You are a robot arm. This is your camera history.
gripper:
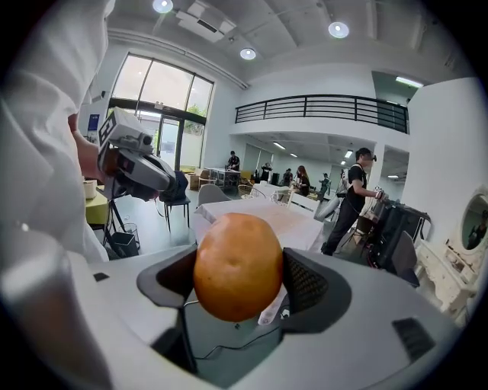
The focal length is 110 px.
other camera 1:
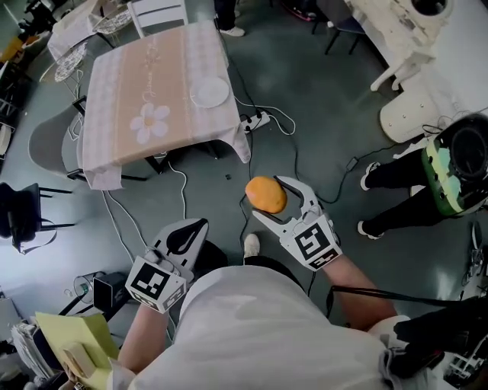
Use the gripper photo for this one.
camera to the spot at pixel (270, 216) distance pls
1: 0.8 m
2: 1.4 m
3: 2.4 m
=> 1
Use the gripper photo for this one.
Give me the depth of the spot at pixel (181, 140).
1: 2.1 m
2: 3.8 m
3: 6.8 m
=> 2
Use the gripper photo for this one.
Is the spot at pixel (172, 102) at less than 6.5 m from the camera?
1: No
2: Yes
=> 2
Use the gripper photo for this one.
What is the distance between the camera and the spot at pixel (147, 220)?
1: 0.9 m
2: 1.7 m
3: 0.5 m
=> 2
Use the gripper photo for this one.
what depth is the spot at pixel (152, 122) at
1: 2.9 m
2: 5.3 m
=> 1
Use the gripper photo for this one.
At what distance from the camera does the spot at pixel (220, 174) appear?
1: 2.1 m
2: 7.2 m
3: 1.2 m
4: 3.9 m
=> 4
